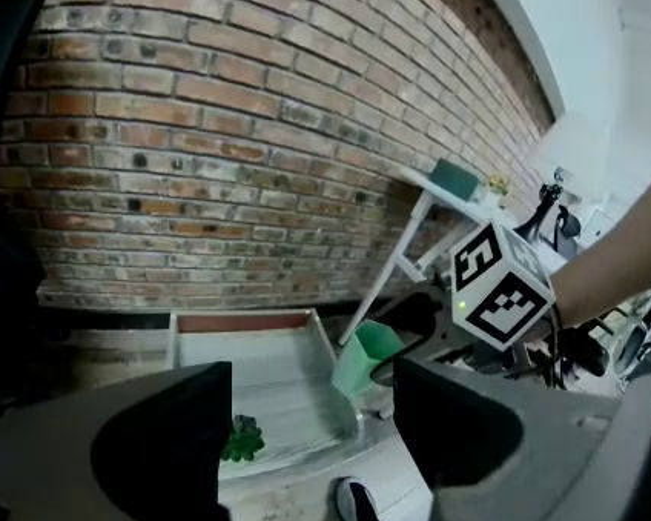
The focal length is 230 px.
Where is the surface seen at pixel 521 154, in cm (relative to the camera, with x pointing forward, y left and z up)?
(103.9, -112.8, 58.9)

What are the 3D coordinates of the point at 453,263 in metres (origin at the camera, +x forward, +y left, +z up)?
(0.210, -0.123, -0.004)

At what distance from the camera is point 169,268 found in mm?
630

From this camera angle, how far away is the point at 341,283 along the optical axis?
40.59 inches

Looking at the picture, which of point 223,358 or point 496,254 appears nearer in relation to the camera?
point 496,254

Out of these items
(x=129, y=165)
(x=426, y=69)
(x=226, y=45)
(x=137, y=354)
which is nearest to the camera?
(x=226, y=45)

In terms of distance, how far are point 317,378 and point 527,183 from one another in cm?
179.4

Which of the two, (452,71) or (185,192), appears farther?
(452,71)

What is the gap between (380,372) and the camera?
0.233 metres

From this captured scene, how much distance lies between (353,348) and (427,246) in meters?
1.032

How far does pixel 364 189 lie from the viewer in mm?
751

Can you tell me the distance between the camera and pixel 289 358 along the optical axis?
50.4 cm

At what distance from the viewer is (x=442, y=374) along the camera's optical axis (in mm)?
69

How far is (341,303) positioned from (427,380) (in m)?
1.065

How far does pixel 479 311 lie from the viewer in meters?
0.159

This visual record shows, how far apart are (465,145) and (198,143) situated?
96.6 centimetres

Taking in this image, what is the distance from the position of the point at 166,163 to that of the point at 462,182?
808 millimetres

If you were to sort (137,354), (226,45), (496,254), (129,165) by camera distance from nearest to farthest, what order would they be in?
(496,254), (226,45), (129,165), (137,354)

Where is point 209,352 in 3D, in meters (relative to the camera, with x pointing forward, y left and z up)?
(0.443, 0.241, -0.196)

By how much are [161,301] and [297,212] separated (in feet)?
1.814

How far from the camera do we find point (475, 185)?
23.85 inches

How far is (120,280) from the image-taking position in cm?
57.7

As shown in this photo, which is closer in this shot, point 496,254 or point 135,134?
point 496,254
